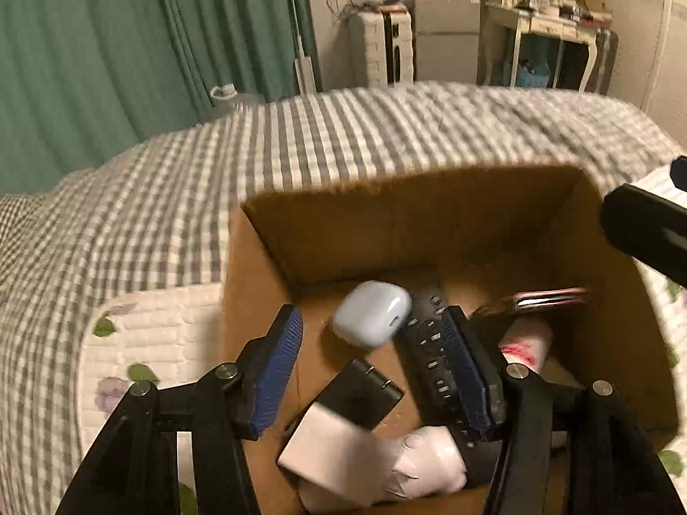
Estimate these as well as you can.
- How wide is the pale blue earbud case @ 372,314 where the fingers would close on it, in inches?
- My estimate is 1.6 inches.
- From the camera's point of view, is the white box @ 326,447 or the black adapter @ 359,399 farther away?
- The black adapter.
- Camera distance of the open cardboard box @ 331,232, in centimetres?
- It's roughly 18.5 centimetres from the lens.
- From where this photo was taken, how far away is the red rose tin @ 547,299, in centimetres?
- I'd say 16.9 centimetres.
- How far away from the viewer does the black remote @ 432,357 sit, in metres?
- The camera is 0.193 metres from the black remote @ 432,357.
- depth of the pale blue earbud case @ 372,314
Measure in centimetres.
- Somewhere near 18.9 centimetres.
